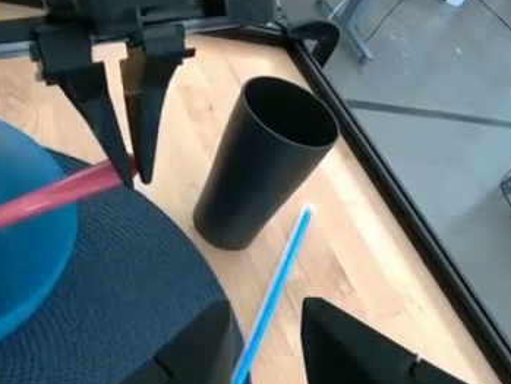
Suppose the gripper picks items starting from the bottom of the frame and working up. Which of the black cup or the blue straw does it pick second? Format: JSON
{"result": "the black cup"}
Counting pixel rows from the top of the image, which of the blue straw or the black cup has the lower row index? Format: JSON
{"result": "the black cup"}
